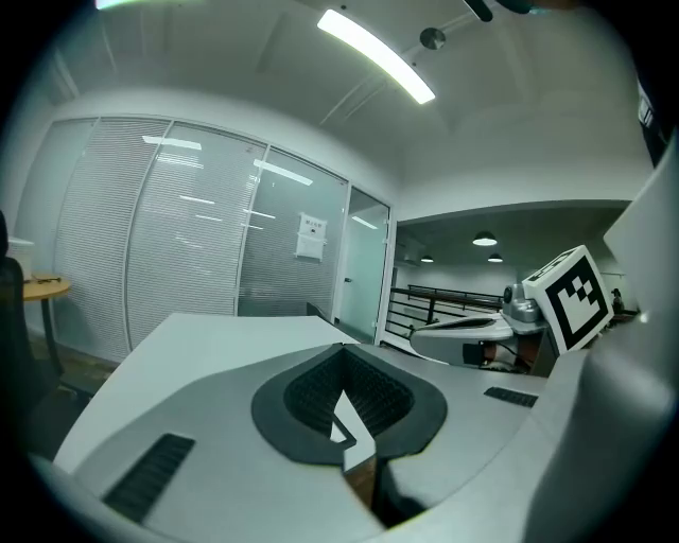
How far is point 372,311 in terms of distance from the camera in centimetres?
265.8

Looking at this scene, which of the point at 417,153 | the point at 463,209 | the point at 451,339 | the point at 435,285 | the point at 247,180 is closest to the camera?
the point at 451,339

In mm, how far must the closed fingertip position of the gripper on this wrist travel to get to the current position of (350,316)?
3006

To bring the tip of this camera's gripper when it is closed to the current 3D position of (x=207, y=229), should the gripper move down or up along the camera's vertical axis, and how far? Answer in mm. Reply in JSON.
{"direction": "up", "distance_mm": 406}

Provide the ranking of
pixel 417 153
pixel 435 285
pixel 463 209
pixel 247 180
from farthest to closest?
pixel 435 285 → pixel 417 153 → pixel 463 209 → pixel 247 180

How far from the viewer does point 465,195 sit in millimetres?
1810

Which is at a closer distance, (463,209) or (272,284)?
(272,284)

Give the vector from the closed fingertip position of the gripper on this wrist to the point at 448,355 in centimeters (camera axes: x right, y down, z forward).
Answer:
(9.5, 3.1, 1.8)

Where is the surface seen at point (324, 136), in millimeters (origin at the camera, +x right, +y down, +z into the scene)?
(-241, -1792, 1791)

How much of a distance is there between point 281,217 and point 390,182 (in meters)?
2.076

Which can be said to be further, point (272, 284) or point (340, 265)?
point (340, 265)

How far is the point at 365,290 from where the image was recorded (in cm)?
279.5

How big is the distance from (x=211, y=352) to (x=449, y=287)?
7490 millimetres

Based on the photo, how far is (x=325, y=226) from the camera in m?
1.897

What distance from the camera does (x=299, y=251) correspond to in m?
1.727

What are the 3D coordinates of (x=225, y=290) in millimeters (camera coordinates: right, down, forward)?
(-1080, 196, 1290)

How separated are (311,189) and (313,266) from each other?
3.009 feet

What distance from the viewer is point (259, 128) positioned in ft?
4.316

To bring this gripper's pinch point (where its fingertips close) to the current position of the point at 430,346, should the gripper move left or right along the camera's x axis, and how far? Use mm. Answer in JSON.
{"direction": "right", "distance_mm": 83}

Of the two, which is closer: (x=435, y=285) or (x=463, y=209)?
(x=463, y=209)

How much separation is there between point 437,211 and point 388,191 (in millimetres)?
901

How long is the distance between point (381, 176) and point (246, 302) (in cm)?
268.6

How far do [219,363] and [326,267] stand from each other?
5.142ft

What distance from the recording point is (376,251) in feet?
8.563

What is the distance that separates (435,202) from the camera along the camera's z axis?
220.0 centimetres

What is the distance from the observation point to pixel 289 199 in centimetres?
161.1

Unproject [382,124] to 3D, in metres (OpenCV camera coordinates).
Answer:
(0.714, -2.560, 2.221)
